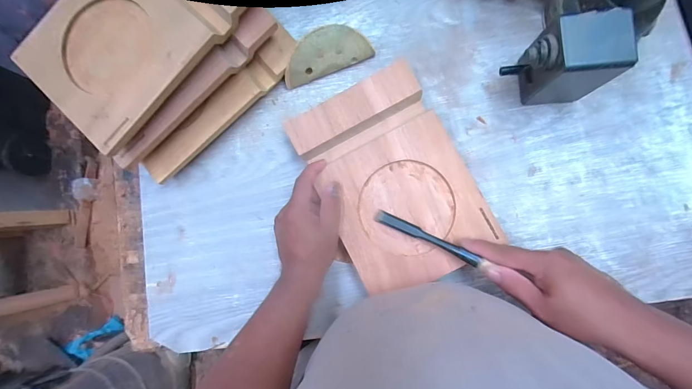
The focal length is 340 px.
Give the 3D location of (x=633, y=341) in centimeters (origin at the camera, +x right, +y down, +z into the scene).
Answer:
(22.8, 11.6, 26.9)

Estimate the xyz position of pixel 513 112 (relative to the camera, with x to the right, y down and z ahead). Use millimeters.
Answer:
(212, -103, 430)

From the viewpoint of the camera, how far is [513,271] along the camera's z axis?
0.334m

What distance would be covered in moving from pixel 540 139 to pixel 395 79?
0.196 m

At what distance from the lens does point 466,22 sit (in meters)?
0.444

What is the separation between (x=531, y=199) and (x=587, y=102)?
140 millimetres

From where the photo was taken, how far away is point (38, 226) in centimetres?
140.6

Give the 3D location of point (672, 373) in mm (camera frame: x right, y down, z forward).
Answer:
(244, 134, 254)

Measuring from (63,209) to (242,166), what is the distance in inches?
57.08

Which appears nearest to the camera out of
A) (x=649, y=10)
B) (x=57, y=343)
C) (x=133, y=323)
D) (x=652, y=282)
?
(x=649, y=10)

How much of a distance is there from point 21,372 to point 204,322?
64.27 inches

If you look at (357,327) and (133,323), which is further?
(133,323)

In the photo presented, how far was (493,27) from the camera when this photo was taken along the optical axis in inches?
17.33

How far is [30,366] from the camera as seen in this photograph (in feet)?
4.764

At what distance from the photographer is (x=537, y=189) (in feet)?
1.386

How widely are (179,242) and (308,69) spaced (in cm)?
29.1

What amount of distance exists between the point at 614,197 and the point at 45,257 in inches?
76.23

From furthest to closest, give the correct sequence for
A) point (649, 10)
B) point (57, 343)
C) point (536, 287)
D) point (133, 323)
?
point (57, 343)
point (133, 323)
point (649, 10)
point (536, 287)

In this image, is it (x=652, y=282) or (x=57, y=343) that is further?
(x=57, y=343)

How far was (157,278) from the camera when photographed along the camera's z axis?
18.36 inches

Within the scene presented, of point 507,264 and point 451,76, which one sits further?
point 451,76

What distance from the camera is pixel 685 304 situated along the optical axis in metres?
1.182

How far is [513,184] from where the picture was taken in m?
0.425
